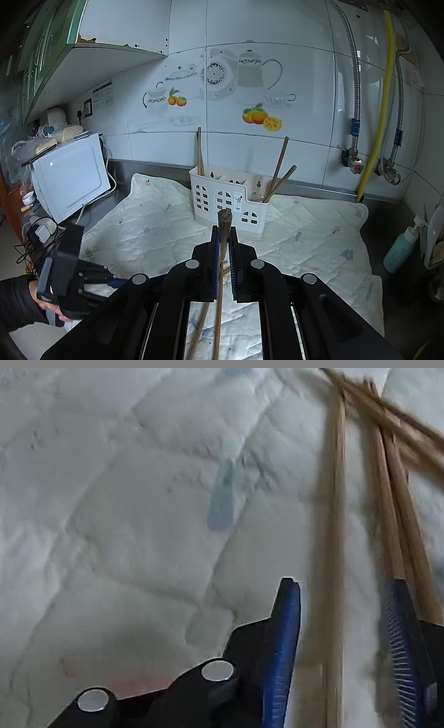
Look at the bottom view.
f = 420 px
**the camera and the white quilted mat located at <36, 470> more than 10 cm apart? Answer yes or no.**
yes

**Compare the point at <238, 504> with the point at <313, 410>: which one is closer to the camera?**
point at <238, 504>

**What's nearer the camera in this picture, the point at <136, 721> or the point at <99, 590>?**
point at <136, 721>

